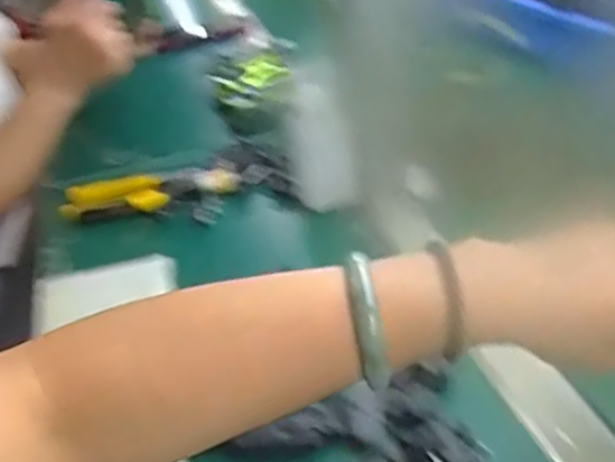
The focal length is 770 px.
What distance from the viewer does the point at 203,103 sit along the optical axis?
107.1cm

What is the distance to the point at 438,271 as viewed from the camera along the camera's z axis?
35.1cm

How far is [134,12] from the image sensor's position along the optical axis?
96.5 cm

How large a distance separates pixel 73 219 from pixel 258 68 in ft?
1.124

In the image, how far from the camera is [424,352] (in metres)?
0.349

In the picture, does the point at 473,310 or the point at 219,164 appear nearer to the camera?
the point at 473,310

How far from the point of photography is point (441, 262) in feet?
1.151

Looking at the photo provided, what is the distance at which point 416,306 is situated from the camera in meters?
0.350

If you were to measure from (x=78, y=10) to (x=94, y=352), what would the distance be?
629 mm

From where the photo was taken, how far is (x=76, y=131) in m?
1.015

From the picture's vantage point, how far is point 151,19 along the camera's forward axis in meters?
0.954

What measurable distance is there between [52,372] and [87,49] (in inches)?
22.41

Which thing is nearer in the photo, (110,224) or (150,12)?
(110,224)

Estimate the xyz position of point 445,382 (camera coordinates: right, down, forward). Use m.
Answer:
(0.089, 0.098, 0.498)

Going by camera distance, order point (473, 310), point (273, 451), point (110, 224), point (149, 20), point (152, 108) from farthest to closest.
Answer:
point (152, 108) → point (149, 20) → point (110, 224) → point (273, 451) → point (473, 310)

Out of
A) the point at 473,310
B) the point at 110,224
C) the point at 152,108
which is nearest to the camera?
the point at 473,310

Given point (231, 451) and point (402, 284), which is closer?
point (402, 284)

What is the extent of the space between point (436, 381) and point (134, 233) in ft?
1.197

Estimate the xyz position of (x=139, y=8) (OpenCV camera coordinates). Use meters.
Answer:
(-0.210, -0.277, 0.965)

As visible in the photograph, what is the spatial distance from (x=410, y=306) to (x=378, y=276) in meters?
0.020

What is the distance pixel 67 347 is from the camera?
328 millimetres

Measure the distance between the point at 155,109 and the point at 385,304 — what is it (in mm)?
779

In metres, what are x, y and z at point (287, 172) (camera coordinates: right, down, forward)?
(-0.020, -0.059, 0.777)
